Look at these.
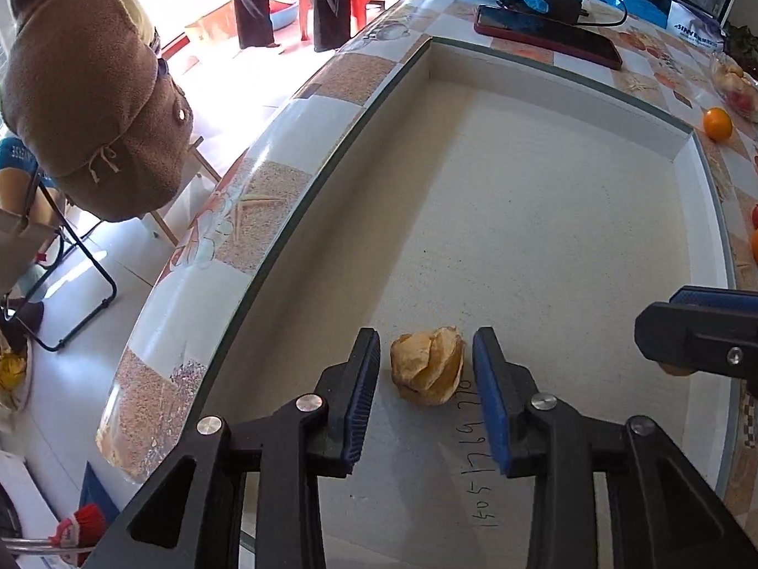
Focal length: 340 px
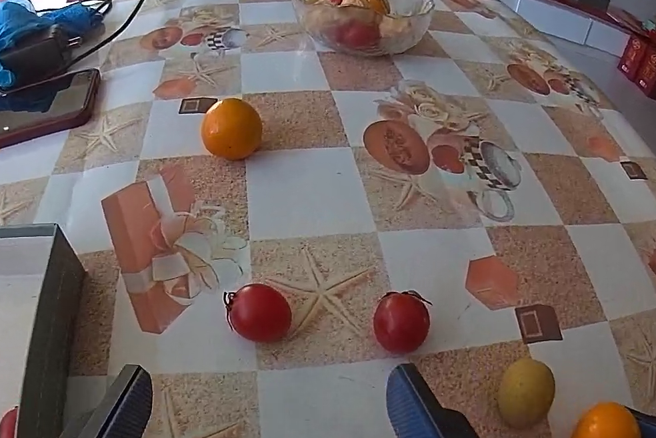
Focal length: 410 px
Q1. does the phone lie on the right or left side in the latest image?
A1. left

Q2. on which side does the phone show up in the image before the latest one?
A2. right

